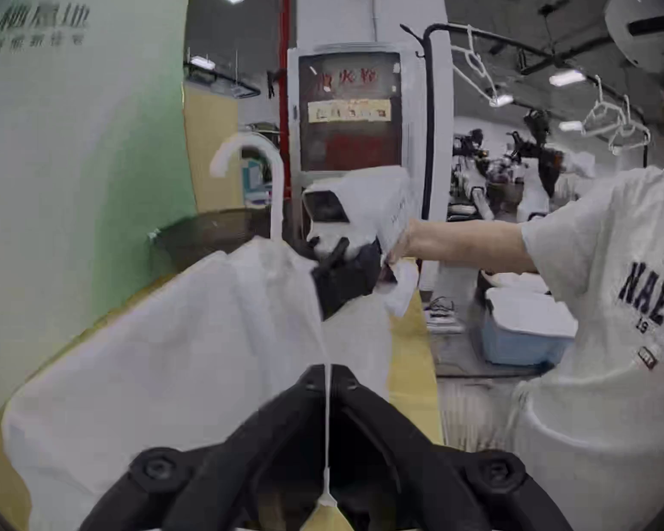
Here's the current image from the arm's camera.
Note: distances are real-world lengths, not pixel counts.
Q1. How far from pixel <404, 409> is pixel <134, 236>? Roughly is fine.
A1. ~774 mm

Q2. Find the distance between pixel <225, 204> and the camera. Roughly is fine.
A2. Estimated at 1048 mm.

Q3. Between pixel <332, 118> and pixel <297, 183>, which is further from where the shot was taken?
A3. Pixel <297, 183>.

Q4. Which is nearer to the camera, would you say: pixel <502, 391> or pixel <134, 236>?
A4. That's pixel <502, 391>.

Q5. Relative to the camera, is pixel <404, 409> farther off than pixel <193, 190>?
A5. no

